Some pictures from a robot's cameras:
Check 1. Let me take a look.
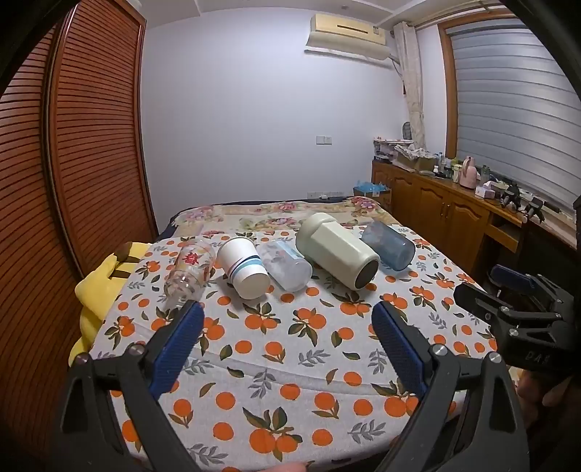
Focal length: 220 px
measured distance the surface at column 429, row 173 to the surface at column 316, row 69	1.50 m.
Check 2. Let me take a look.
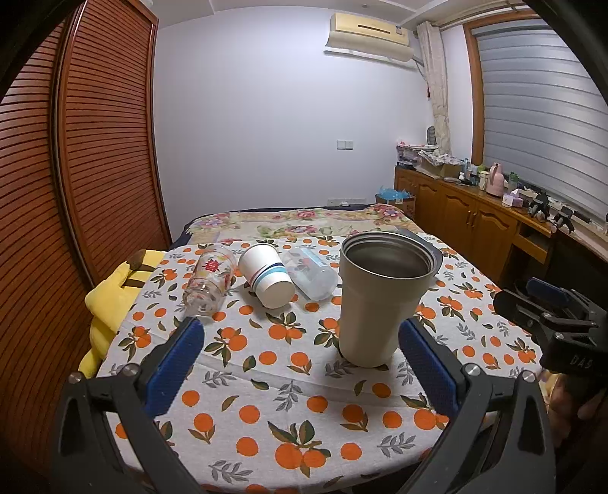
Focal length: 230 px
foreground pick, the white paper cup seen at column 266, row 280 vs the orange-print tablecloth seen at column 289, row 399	The orange-print tablecloth.
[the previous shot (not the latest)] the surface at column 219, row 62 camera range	1.57 m.
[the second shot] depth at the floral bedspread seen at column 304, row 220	1.39 m.
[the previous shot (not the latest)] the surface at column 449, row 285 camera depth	0.34 m.
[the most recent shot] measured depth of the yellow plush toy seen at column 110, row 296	0.42 m.
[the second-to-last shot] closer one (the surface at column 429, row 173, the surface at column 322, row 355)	The surface at column 322, row 355.
